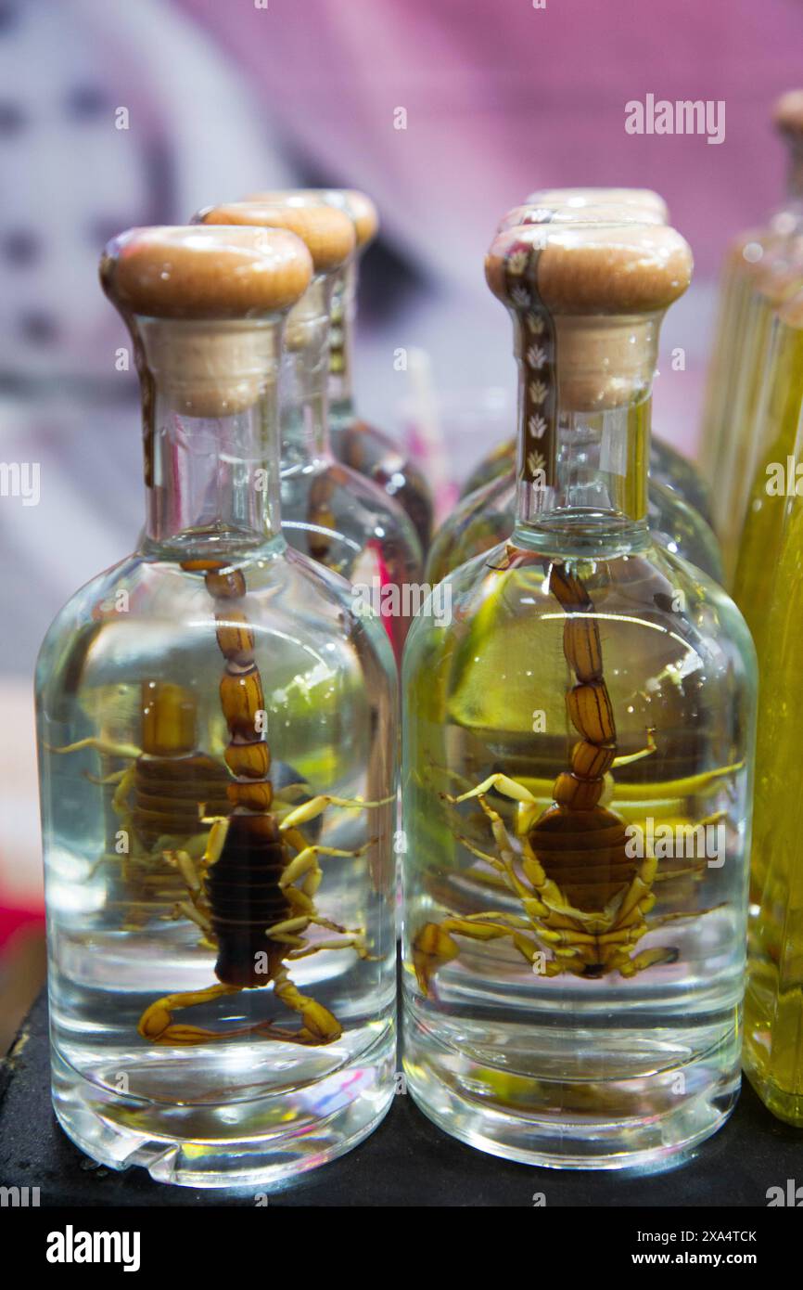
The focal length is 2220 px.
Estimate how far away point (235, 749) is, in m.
0.41
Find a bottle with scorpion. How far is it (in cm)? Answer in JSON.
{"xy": [217, 769], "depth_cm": 41.6}
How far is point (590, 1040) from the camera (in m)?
0.43
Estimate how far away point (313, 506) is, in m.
0.51
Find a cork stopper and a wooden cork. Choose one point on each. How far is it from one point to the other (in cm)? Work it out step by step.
Cork stopper: at (204, 272), depth ≈ 38.8 cm
Wooden cork: at (207, 308), depth ≈ 39.2 cm
Gap in the image plane ≈ 0.6 cm
Depth gap = 39.2 − 38.8 = 0.4 cm
Total distance = √(gap in the image plane² + depth gap²) = √(0.6² + 0.4²) = 0.7 cm
